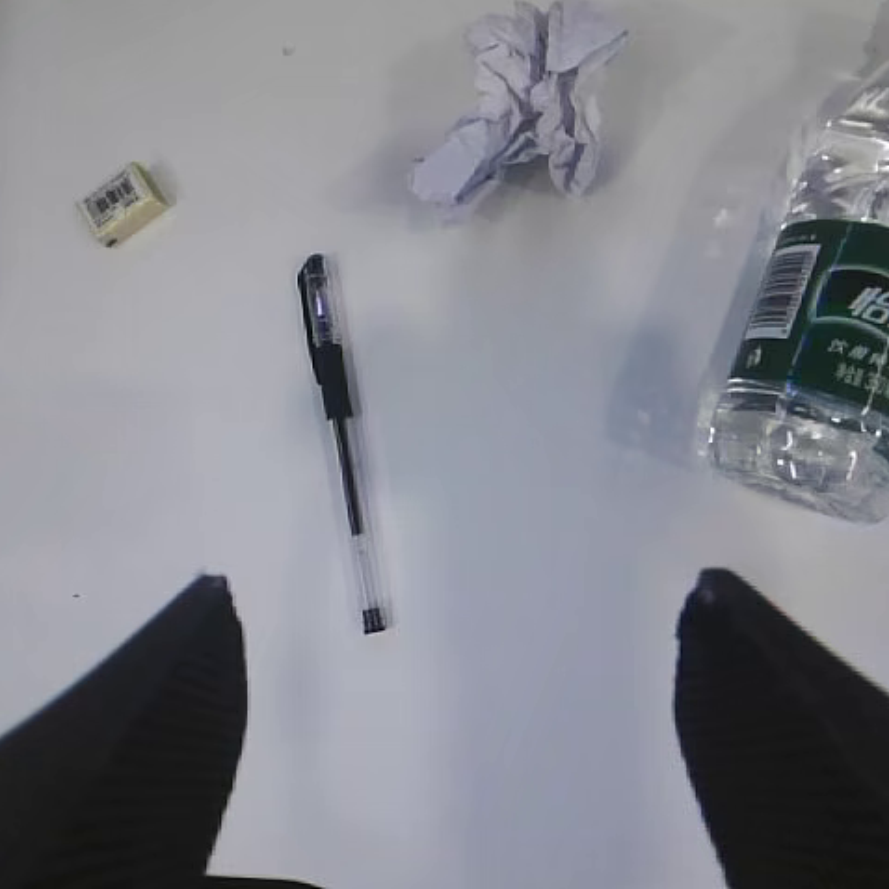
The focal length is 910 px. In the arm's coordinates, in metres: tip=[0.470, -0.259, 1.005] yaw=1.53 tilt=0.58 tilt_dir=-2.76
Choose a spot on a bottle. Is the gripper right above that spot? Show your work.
Bottle: pixel (860, 313)
Spot straight below the gripper: (599, 529)
Gap right in the picture ≈ 0.082 m
Gap up in the picture ≈ 0.065 m
Picture right, in the arm's axes = (cos(yaw), sin(yaw)) = (cos(1.53), sin(1.53)) = (0.041, 0.999)
Picture up, in the arm's axes = (-sin(yaw), cos(yaw)) = (-0.999, 0.041)
Move = gap right * picture right + gap up * picture up = 0.082 * (0.041, 0.999) + 0.065 * (-0.999, 0.041) = (-0.062, 0.085) m
Goal = tip + move = (0.470, -0.259) + (-0.062, 0.085) = (0.408, -0.174) m
Length of the move = sqrt((-0.062)^2 + 0.085^2) = 0.105 m
Lined up (within 0.02 m)? 0.105 >= 0.02, so no
